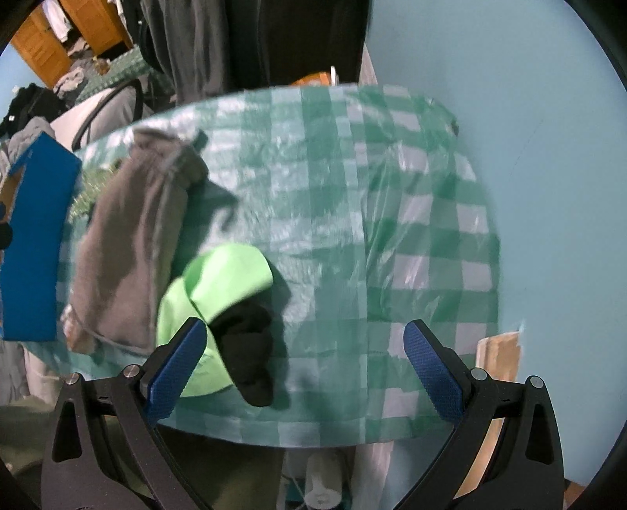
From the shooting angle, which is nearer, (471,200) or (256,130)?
(471,200)

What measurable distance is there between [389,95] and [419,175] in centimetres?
12.3

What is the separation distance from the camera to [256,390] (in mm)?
157

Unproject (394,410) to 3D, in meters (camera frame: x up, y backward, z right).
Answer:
(-0.137, -0.170, 0.080)

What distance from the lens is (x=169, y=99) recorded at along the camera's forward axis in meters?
1.220

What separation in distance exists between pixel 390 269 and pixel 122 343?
26.2 centimetres

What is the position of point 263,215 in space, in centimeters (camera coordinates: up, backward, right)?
(3.5, -21.8, -3.6)

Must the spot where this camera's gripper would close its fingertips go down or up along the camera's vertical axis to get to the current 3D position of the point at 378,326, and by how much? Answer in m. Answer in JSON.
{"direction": "down", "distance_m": 0.023}

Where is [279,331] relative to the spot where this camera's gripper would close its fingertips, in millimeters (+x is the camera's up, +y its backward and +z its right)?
(-27, -63, -20)

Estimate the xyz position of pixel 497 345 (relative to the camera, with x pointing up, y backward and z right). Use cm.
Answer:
(-7.9, -14.8, 16.8)

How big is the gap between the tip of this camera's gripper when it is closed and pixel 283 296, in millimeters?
72

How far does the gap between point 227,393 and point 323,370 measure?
0.293 ft

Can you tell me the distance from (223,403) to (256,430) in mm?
39

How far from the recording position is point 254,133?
0.241m

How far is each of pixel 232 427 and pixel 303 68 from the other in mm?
1181

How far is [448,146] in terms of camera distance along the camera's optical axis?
8.49 inches

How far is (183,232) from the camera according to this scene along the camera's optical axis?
22.1 cm

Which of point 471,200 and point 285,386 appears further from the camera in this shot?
point 471,200

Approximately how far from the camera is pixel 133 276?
18.1 centimetres

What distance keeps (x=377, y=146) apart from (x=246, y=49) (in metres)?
0.372

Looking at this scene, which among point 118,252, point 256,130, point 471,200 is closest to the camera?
point 118,252

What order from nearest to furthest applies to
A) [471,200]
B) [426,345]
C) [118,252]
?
[426,345], [118,252], [471,200]

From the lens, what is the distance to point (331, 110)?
241 mm

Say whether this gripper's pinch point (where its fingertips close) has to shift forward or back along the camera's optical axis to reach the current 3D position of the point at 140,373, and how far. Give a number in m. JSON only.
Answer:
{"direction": "back", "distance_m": 0.067}

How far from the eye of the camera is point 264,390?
158mm

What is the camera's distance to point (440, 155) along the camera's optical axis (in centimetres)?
21.5

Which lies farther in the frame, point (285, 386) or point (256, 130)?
point (256, 130)
